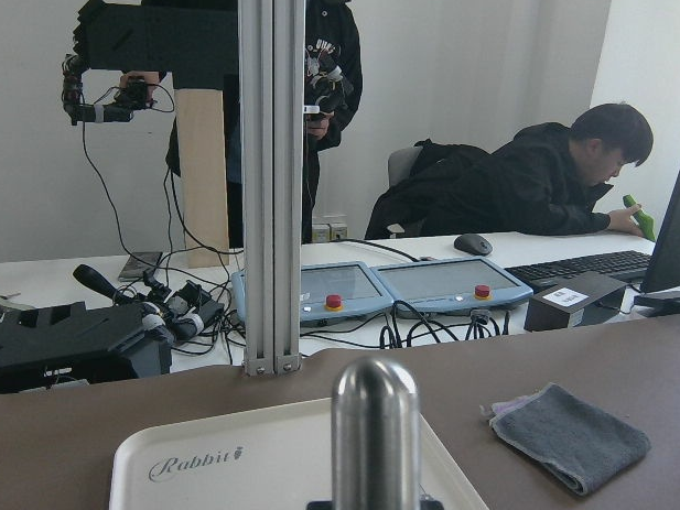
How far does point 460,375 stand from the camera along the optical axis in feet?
2.113

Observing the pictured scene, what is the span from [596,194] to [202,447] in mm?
1647

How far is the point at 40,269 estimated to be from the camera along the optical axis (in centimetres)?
115.2

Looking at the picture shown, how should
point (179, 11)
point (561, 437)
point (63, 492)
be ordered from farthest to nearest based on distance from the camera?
point (179, 11), point (561, 437), point (63, 492)

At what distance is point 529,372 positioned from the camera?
0.656 meters

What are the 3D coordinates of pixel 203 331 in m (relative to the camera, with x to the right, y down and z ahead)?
(-0.244, 0.136, 0.914)

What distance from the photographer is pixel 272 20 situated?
1.604 ft

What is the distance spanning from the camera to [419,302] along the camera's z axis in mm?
1001

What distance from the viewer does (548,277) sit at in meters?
1.164

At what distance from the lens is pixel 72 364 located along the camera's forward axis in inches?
24.34

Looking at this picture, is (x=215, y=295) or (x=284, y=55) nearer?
(x=284, y=55)

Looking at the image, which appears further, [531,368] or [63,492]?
[531,368]

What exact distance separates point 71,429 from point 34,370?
0.128m

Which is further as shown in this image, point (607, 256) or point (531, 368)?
point (607, 256)

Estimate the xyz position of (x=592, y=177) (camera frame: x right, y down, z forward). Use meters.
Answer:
(0.833, -0.255, 1.695)

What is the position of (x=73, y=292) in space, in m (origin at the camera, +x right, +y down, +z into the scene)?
(-0.549, 0.077, 1.052)

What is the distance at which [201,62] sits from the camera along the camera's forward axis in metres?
1.044

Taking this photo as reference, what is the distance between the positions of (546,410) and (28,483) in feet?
1.715

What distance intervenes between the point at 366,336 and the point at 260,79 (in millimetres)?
529

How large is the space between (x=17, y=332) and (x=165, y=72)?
2.056 feet

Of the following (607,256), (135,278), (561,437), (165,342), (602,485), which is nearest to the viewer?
(602,485)

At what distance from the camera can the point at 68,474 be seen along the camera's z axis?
0.466 meters

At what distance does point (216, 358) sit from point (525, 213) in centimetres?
109.0
